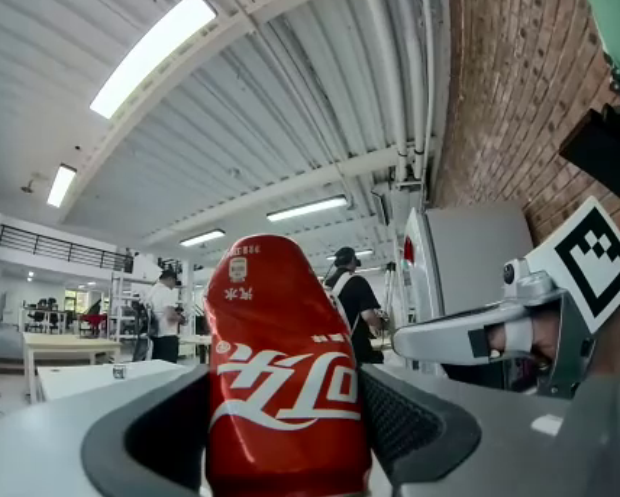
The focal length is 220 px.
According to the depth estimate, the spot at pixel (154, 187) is 2.57 meters from the camera.
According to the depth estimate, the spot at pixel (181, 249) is 4.61 meters from the camera.
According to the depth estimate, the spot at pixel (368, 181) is 3.08 meters from the camera.
